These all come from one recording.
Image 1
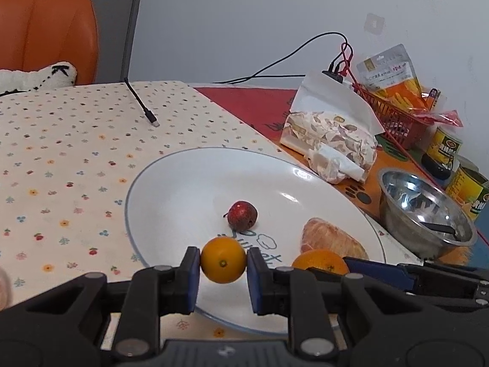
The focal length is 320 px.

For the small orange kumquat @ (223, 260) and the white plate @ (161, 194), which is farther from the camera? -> the white plate
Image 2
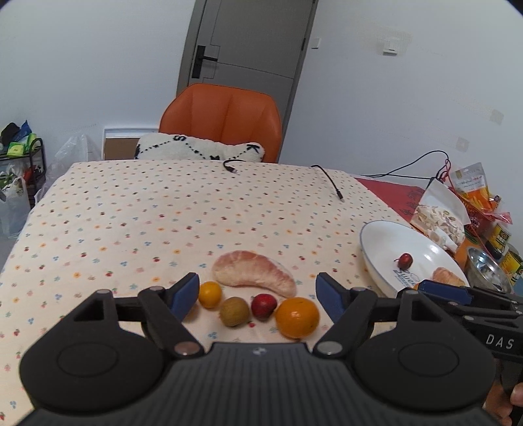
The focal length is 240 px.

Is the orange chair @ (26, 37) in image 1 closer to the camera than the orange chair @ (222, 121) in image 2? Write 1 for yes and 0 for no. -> 1
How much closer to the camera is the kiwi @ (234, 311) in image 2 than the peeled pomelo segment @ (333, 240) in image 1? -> 3.9 cm
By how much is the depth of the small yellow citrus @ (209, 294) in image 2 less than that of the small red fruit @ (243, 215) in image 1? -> 4.9 cm
